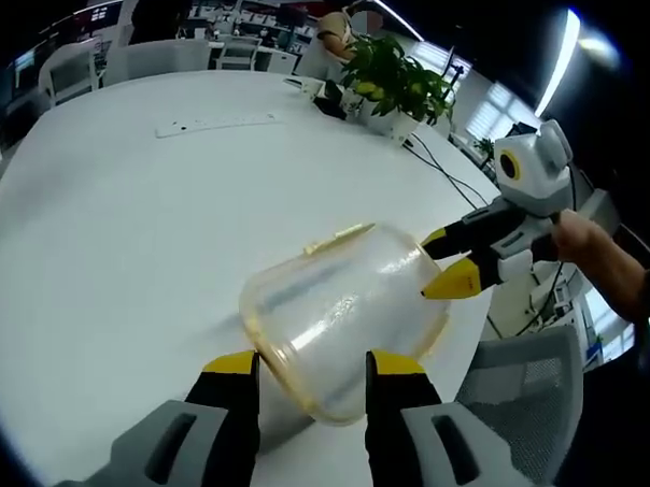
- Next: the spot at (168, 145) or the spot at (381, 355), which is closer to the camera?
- The spot at (381, 355).
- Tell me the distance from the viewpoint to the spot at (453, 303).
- 11.9 inches.
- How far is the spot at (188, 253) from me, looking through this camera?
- 7.6 inches.
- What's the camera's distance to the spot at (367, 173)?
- 17.3 inches.
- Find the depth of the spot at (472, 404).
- 8.4 inches.
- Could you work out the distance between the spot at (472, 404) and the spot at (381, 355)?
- 11.2 inches.
